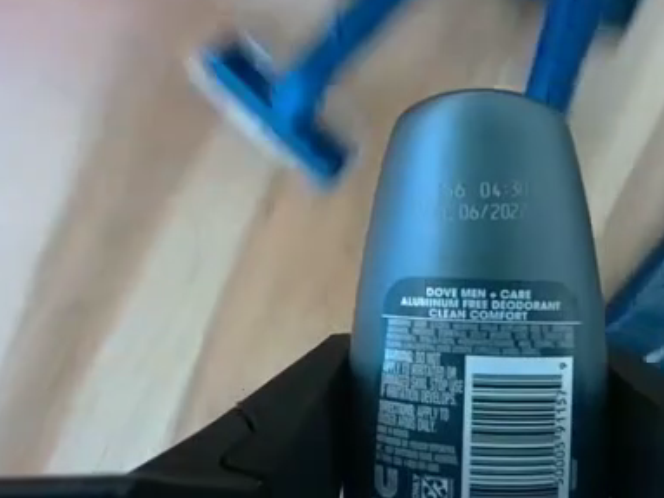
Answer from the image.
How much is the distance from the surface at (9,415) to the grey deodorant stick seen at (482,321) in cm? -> ~16.1 centimeters.
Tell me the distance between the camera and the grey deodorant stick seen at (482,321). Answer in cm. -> ~7.9 centimeters.
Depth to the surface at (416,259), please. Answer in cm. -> ~8.6 centimeters.
